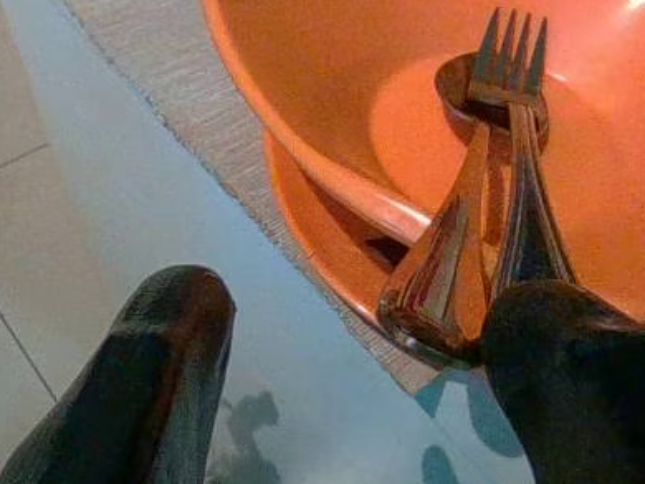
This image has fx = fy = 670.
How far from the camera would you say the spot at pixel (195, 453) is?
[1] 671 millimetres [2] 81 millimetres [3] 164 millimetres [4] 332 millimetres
2
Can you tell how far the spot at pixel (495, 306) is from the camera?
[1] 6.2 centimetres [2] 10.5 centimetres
2
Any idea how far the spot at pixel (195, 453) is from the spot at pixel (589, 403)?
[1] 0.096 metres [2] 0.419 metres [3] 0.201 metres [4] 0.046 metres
4
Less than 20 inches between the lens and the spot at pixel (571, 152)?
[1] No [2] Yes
2
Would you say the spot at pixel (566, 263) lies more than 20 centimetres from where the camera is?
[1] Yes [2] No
2
